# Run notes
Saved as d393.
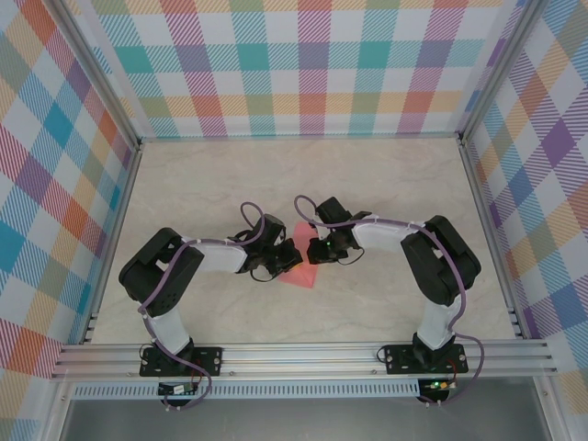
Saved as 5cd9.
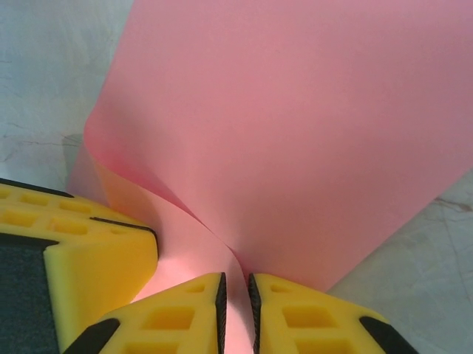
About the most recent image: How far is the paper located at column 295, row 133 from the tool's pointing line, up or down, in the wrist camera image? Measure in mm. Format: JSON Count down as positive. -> {"down_mm": -49}
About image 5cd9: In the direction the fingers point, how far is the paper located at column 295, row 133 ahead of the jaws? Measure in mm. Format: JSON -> {"result_mm": 6}
